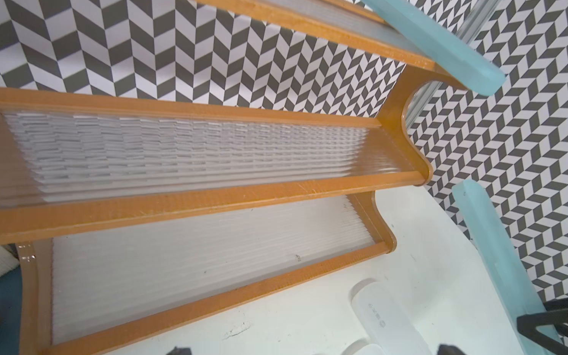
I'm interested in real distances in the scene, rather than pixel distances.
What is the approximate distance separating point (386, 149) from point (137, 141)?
34.9cm

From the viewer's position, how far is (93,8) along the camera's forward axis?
31.2 centimetres

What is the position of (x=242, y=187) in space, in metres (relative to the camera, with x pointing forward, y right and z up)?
(0.252, -0.038, -0.011)

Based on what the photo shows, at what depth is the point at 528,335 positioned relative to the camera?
0.217 meters

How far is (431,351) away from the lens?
365mm

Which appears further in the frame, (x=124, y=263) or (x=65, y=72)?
(x=65, y=72)

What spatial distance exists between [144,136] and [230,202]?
0.105m

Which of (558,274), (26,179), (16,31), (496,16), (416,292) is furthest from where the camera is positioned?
(496,16)

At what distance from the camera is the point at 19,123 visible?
0.225m

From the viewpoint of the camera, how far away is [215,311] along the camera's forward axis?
294 mm

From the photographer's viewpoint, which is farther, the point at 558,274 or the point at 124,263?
the point at 558,274

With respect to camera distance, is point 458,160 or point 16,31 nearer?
point 16,31

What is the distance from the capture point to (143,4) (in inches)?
12.97

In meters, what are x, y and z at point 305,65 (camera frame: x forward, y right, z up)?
(0.494, 0.044, 0.190)

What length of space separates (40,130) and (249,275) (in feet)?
0.835

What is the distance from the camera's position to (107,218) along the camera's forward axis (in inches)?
7.48

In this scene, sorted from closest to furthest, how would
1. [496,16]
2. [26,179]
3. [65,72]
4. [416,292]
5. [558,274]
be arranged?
[26,179] < [65,72] < [416,292] < [558,274] < [496,16]

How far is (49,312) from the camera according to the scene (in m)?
0.255

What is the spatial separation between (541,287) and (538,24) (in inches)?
21.25

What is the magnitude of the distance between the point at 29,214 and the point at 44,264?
13.9cm

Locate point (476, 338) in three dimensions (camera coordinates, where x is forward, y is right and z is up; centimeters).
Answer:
(41.1, 34.5, -27.0)

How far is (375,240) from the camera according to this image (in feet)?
1.546

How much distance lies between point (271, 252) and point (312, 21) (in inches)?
11.37
